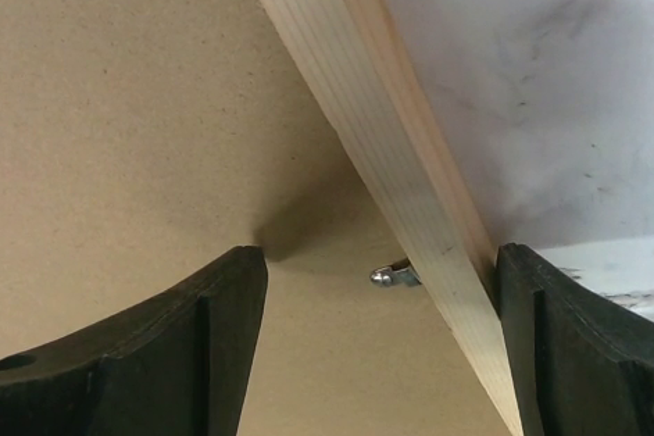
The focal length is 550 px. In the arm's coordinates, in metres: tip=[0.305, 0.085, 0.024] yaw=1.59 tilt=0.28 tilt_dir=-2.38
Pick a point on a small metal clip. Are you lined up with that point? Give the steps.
Small metal clip: at (399, 272)
Going straight down, the gripper lands at: (384, 238)
Offset right in the image ≈ 0.004 m
Offset up in the image ≈ -0.013 m
Image right, in the arm's axes = (cos(yaw), sin(yaw)) = (cos(1.59), sin(1.59)) = (-0.019, 1.000)
Image up, in the arm's axes = (-sin(yaw), cos(yaw)) = (-1.000, -0.019)
Move = offset right · image right + offset up · image up = 0.004 · (-0.019, 1.000) + (-0.013) · (-1.000, -0.019) = (0.013, 0.004) m
Goal = tip + move = (0.305, 0.085) + (0.013, 0.004) = (0.318, 0.089) m
Length of the move = √(0.013² + 0.004²) = 0.014 m
Lined up (within 0.02 m)? 0.014 < 0.02, so yes
